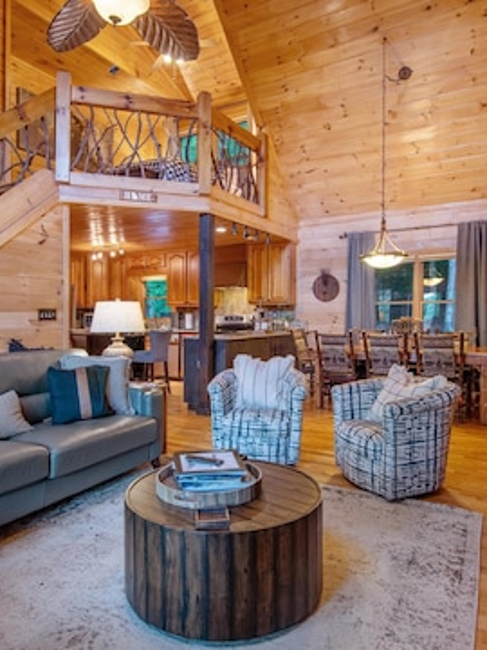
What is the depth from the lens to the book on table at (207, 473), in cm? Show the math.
Opposite edges: (174, 475), (249, 471)
Physical size across the line of sight ≈ 32.1 cm
Size in pixels = √((249 − 174)² + (475 − 471)²) = 75 px
Focal length ≈ 490 px
Distance from the camera = focal length × physical size / size in pixels = 490 × 32.1 / 75 = 209.7 cm
